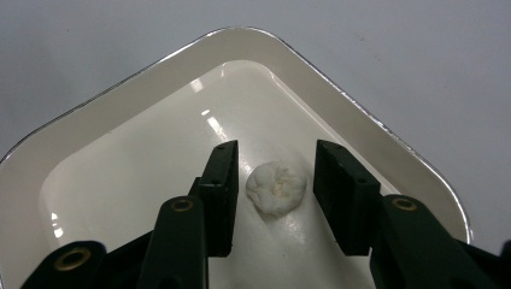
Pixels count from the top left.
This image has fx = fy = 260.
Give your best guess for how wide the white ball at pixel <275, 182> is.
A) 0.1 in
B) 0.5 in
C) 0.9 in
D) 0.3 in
C
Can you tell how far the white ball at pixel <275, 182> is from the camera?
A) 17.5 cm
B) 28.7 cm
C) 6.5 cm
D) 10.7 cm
D
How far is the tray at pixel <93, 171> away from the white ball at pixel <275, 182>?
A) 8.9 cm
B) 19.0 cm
A
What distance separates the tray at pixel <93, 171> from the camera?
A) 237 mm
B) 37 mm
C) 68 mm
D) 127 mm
D
